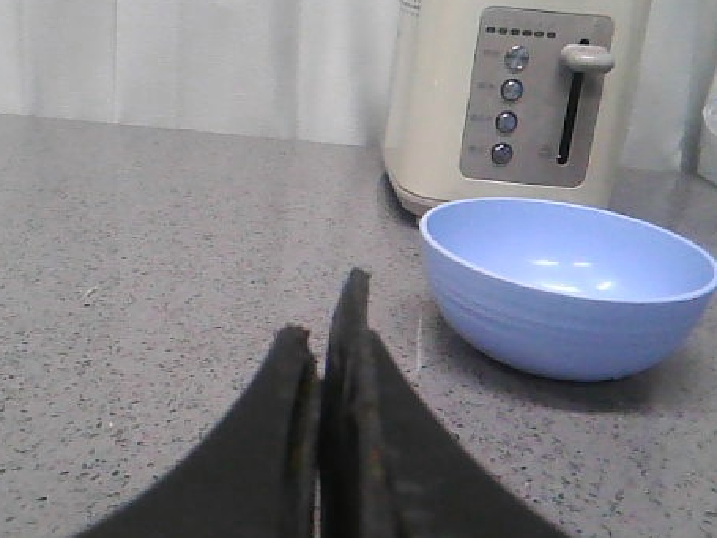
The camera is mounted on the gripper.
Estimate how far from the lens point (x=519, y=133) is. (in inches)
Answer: 19.5
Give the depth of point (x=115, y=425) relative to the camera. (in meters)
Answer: 0.293
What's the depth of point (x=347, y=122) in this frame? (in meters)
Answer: 0.764
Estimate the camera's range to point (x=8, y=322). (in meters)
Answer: 0.359
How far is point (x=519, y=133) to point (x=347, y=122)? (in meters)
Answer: 0.298
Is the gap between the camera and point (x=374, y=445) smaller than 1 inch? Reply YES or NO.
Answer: NO.
